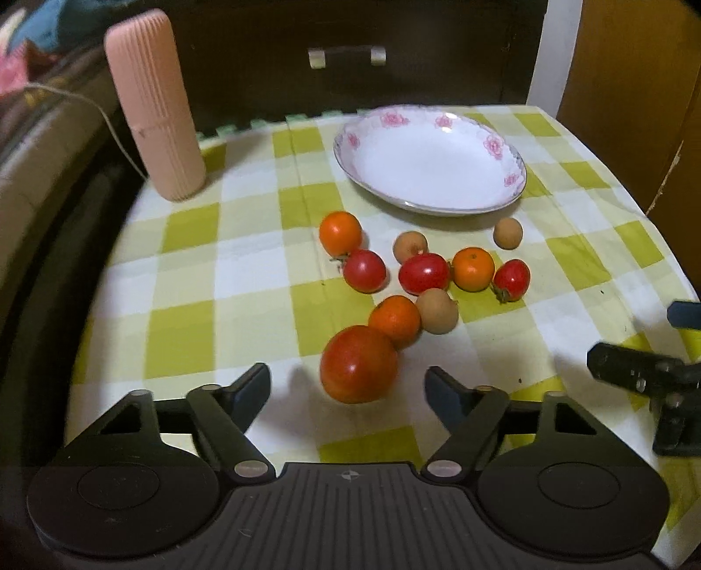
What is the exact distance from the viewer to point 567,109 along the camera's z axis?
0.71 meters

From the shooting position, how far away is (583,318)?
209mm

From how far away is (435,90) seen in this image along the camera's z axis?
1.187 ft

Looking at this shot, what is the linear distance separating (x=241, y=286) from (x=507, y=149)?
0.28 m

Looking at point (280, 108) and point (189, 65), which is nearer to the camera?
point (189, 65)

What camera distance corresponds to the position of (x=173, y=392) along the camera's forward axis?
180mm

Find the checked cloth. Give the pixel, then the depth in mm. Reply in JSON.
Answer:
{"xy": [184, 281], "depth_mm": 230}

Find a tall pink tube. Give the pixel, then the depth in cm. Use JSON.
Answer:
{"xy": [156, 105], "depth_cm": 19.7}

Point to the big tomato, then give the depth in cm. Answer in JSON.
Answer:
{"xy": [358, 364], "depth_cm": 15.7}

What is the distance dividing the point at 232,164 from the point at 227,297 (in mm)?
175

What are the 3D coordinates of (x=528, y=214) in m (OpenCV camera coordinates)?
(0.169, -0.078, 0.271)

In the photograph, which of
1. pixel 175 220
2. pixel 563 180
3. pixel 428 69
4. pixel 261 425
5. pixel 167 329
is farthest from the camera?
pixel 428 69

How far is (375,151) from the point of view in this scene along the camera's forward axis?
30.6 cm

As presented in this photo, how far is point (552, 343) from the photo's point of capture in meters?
0.20

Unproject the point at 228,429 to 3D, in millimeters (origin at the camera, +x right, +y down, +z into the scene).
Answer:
(-31, 34, 76)

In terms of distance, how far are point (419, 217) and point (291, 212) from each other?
0.11m

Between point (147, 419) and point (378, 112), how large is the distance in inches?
13.49

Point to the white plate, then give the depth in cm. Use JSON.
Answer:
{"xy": [504, 149], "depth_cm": 28.4}

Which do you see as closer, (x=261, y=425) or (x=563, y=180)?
(x=261, y=425)

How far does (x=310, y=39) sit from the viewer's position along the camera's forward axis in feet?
0.95

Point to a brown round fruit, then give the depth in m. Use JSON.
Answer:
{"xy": [437, 310], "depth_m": 0.193}

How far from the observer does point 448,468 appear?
0.06 meters
